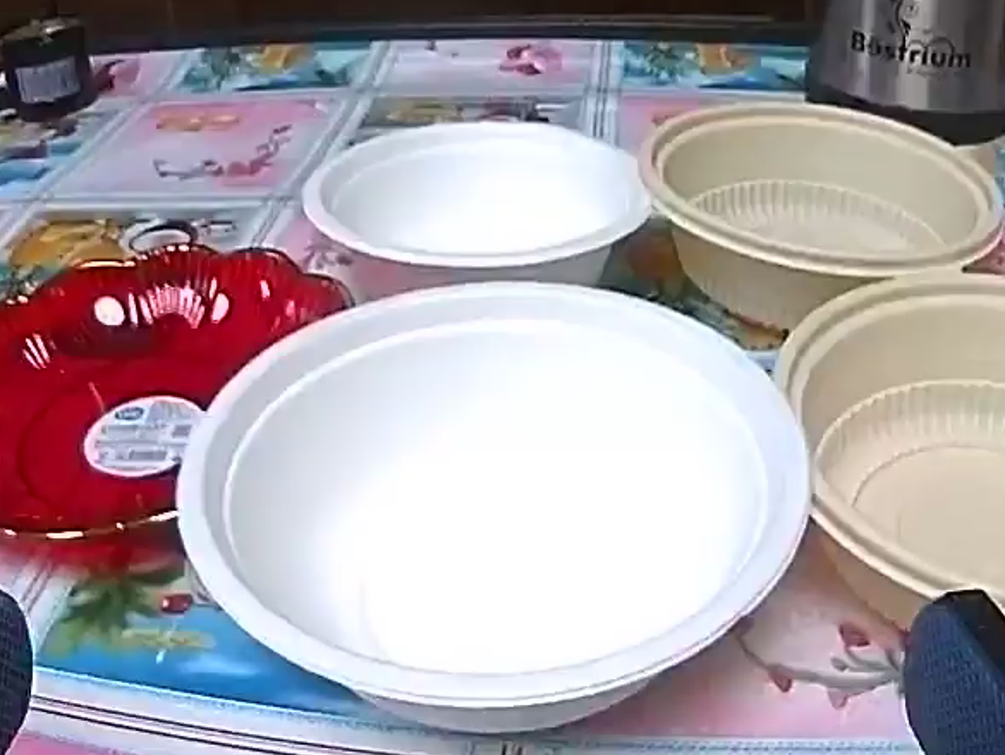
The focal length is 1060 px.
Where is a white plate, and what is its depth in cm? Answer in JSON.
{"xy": [493, 503], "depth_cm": 29.6}
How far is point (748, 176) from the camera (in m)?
0.445
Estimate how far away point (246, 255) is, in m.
0.391
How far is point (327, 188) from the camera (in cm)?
40.3
